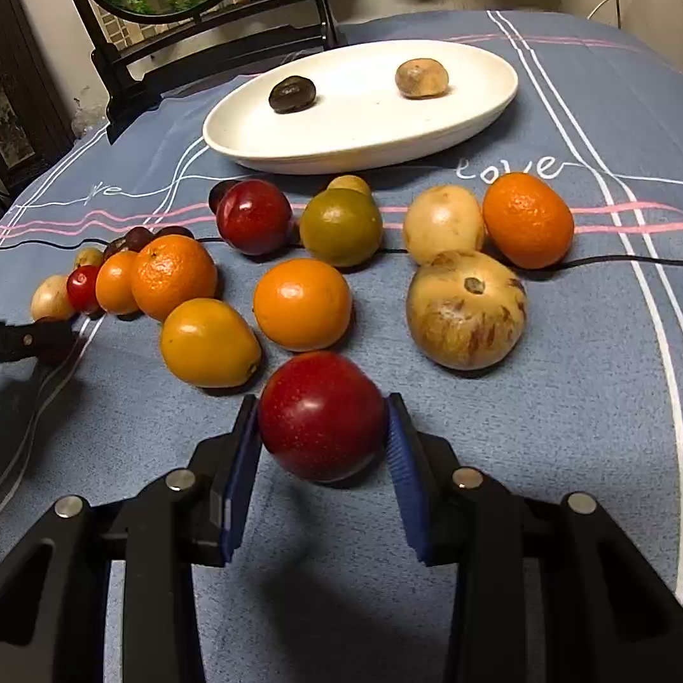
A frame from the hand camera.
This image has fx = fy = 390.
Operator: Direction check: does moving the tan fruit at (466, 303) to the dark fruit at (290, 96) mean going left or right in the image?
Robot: left
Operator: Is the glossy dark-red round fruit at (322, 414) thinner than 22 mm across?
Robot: No.
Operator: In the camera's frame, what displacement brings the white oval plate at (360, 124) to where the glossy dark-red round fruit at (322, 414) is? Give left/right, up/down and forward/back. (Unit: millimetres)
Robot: 28 left; 168 down; 178 back
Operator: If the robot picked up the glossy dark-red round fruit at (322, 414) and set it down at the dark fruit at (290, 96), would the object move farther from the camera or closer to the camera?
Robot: farther
